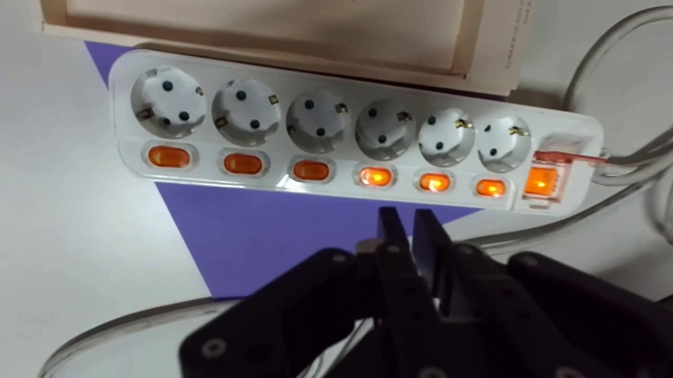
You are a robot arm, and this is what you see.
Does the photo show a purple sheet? Yep.
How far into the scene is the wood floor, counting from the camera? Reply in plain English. I can't see the wood floor here.
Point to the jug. I can't answer that: there isn't a jug in the photo.
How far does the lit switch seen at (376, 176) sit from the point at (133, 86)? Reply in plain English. As the crow flies, the point at (133, 86) to the lit switch seen at (376, 176) is 14.9 centimetres.
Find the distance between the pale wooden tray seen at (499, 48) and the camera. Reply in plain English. The camera depth at the pale wooden tray seen at (499, 48) is 24.7 centimetres.
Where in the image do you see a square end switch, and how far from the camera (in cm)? (541, 180), 27.4 centimetres
